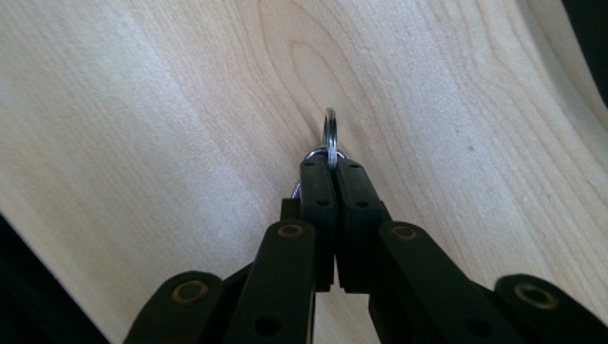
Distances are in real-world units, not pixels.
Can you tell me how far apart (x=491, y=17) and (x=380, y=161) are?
6.6 cm

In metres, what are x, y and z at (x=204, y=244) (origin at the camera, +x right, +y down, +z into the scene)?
(-0.041, 0.030, 0.129)

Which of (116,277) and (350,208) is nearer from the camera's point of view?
(350,208)

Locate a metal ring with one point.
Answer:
(330, 135)

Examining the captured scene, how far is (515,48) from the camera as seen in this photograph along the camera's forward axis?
11.7 centimetres

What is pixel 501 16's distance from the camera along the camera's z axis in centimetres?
11.4

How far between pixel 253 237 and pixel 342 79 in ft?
0.24

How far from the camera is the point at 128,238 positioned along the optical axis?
128 mm

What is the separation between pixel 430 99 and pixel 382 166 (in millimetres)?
32

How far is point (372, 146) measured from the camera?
123mm

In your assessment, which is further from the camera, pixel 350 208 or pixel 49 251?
pixel 49 251

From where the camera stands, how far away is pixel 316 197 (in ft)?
0.27

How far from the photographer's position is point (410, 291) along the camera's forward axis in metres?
0.06

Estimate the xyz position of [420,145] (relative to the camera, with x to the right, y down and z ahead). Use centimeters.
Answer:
(4.6, -1.0, 12.3)

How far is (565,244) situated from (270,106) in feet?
0.45

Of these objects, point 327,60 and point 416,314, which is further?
point 327,60

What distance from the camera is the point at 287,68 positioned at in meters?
0.12

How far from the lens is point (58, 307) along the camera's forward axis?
0.14 meters
